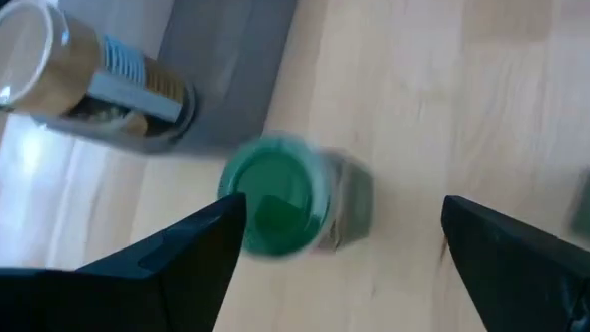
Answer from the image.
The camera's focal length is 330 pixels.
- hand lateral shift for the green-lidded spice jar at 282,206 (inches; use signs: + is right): -0.7
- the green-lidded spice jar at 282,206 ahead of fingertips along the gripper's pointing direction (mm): 6
